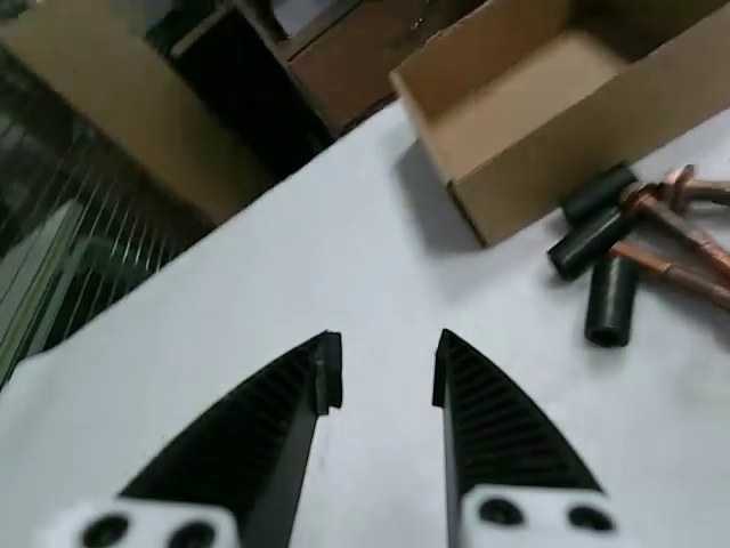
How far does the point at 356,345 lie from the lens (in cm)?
28.7

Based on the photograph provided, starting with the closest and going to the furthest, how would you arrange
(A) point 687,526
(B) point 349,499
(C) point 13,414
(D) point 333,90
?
(A) point 687,526 → (B) point 349,499 → (C) point 13,414 → (D) point 333,90

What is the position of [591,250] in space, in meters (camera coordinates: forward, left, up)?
(0.235, -0.103, 0.011)

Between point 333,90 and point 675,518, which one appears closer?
point 675,518

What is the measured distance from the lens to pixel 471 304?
260 millimetres

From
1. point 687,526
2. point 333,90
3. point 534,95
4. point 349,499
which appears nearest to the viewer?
point 687,526

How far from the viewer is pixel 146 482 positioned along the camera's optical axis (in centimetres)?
8.2

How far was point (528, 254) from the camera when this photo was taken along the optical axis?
0.260 meters

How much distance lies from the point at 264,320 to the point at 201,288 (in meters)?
0.104

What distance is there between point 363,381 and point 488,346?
2.70 inches

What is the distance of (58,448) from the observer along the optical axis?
1.307 feet

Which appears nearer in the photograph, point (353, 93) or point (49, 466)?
point (49, 466)

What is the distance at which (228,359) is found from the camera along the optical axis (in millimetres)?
345

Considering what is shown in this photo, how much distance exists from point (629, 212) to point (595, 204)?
1.6cm

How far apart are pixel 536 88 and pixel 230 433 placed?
13.01 inches

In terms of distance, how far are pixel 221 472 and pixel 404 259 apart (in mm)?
232

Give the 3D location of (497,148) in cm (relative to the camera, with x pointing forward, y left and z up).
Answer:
(33.5, -8.6, 8.1)

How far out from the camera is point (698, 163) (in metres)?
0.239

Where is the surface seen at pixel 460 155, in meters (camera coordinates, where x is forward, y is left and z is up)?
(0.351, -0.064, 0.080)

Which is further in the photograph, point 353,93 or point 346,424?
point 353,93

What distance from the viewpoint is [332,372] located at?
0.125 meters

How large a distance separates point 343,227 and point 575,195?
162 millimetres

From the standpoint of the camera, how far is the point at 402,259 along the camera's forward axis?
310 millimetres
